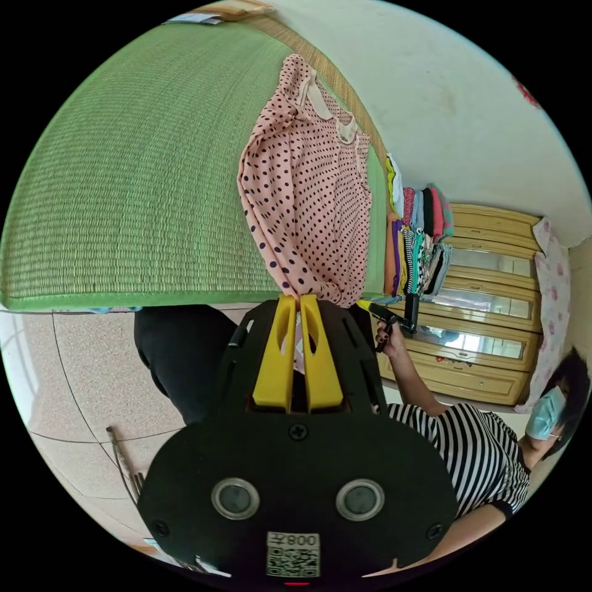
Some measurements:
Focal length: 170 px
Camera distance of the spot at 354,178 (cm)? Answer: Around 42.7 cm
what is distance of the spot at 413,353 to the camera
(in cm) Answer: Around 136.9 cm
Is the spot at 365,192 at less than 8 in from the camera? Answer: No
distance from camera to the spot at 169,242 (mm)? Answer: Around 143 mm
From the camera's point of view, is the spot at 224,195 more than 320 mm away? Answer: No
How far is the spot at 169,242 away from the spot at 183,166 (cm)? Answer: Around 9.3 cm
